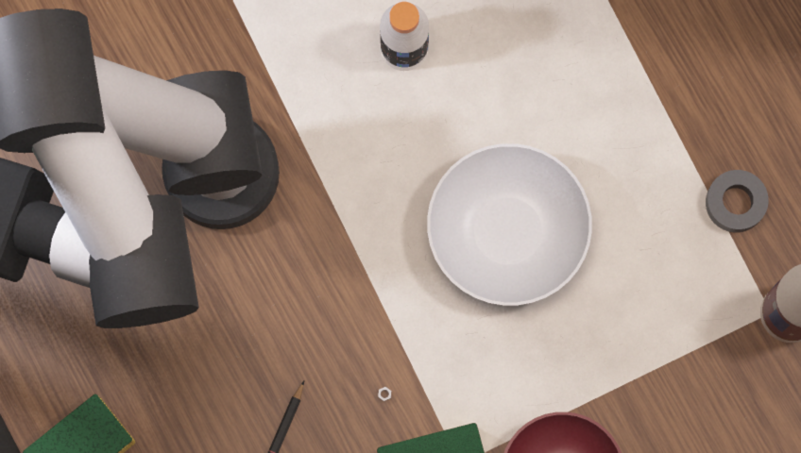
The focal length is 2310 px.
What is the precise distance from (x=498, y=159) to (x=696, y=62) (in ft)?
0.79

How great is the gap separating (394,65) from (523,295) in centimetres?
28.2

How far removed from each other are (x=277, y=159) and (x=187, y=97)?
269 millimetres

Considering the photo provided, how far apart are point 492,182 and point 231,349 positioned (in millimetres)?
322

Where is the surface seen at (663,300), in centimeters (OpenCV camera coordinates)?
(27.3, 7.7, 239.7)

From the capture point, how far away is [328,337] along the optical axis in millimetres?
2391

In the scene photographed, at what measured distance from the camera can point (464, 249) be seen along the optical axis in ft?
7.87

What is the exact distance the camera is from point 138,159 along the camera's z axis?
2427 mm

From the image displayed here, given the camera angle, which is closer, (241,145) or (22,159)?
(241,145)

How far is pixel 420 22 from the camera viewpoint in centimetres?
234.7

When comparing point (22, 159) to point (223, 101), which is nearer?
point (223, 101)

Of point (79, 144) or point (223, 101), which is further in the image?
point (223, 101)

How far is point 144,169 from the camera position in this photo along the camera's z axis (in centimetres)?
242.5

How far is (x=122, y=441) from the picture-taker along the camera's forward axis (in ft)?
7.67

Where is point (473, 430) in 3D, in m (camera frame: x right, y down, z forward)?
(0.074, 0.207, 2.343)

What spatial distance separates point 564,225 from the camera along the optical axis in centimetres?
239.9

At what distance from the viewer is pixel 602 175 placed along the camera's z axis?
7.945ft
